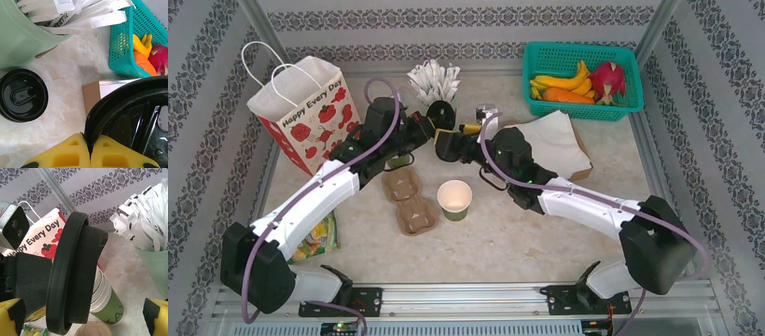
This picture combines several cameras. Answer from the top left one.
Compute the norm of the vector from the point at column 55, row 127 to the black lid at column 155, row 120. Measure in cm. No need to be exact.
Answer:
28cm
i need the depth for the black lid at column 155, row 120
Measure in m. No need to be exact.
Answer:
0.09m
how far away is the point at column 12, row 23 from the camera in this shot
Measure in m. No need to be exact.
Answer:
0.19m
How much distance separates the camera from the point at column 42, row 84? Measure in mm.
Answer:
310mm
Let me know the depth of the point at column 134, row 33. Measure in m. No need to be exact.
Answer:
0.64m
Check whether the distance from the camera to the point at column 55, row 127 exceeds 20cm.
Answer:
yep
